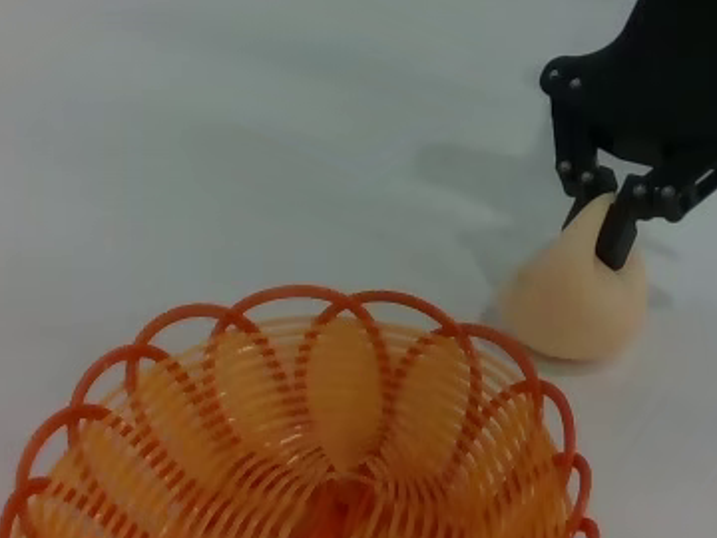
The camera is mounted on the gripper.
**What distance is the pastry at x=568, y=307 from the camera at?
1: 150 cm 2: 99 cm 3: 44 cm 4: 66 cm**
3

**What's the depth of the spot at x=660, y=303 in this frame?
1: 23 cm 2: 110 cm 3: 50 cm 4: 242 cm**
3

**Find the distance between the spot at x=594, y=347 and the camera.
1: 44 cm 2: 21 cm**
1

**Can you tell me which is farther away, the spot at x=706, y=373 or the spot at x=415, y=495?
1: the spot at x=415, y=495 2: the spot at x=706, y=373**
2

